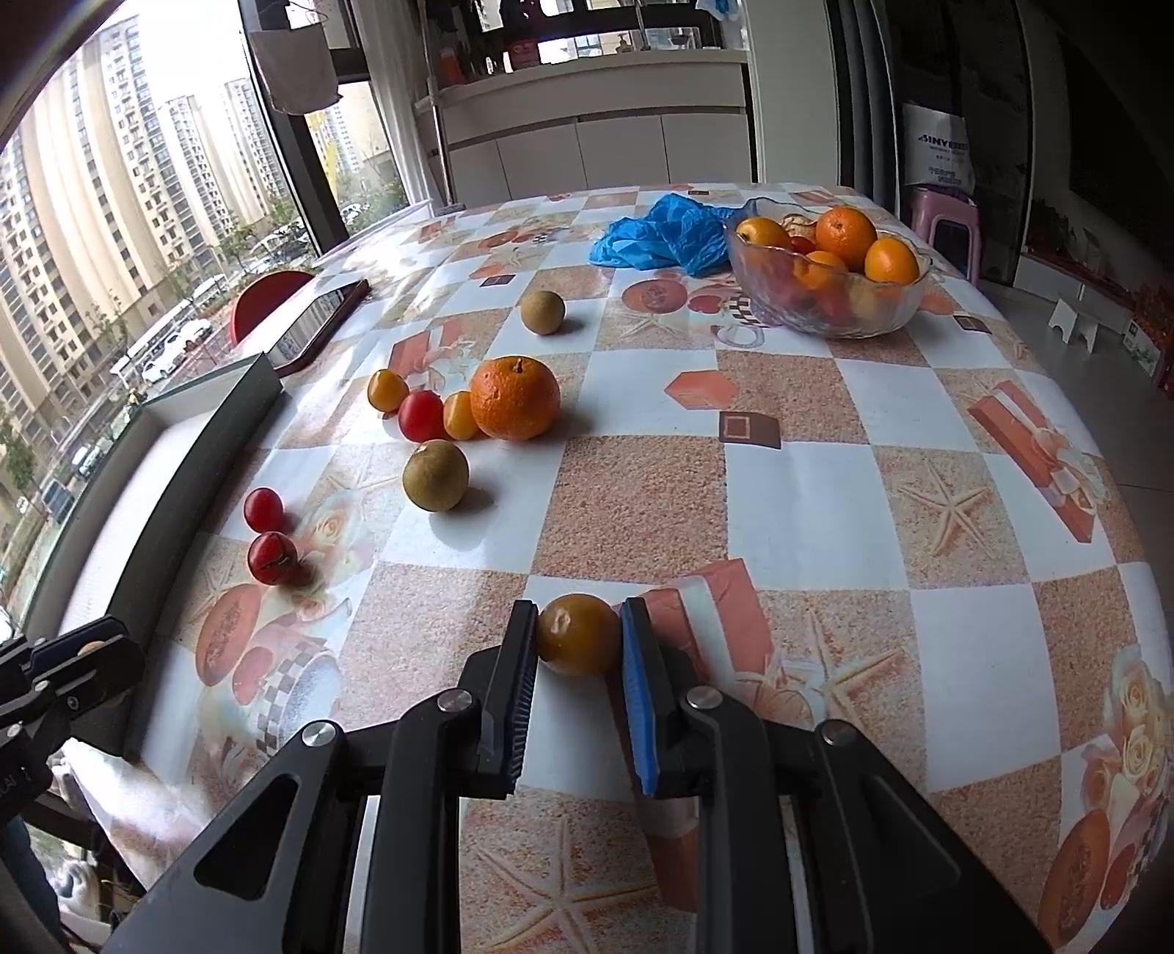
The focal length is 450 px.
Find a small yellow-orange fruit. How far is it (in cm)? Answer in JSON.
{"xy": [577, 635], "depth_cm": 10.8}
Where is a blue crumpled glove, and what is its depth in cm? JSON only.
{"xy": [661, 235], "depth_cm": 26.6}
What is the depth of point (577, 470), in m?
0.175
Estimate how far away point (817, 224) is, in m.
0.204
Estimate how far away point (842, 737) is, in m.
0.061
